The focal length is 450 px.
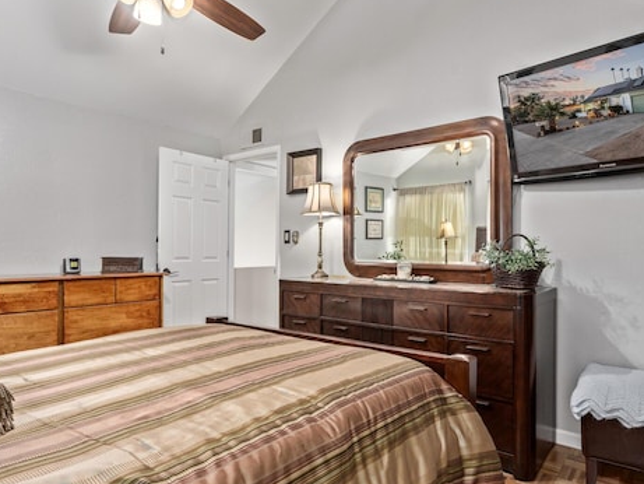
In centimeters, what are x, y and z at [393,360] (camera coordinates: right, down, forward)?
(26, 42, 159)

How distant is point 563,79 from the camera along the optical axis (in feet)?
8.31

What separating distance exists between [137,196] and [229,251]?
105cm

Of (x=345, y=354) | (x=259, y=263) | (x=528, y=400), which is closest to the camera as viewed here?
(x=345, y=354)

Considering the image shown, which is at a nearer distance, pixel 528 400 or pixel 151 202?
pixel 528 400

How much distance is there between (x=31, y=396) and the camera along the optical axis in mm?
1212

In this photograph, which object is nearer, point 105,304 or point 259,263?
point 105,304

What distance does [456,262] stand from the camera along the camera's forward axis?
10.1 feet

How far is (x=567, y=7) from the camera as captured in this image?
107 inches

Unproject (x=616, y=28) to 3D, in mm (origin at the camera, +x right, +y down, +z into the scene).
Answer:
(1669, -1201, 2536)

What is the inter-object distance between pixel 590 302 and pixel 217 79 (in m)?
3.58

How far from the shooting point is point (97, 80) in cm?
385

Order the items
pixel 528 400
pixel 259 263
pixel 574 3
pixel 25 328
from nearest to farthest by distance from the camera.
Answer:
pixel 528 400
pixel 574 3
pixel 25 328
pixel 259 263

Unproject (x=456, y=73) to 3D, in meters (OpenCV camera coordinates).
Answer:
(0.94, -1.18, 3.18)

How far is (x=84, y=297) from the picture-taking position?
3.59 m

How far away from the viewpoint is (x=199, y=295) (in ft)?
15.0

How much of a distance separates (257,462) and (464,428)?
85cm

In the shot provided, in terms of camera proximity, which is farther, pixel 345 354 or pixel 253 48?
pixel 253 48

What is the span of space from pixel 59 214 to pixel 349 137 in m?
2.49

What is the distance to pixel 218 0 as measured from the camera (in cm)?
254

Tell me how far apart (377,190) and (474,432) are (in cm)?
231

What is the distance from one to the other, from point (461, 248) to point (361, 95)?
1.54 m

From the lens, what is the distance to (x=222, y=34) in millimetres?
3873
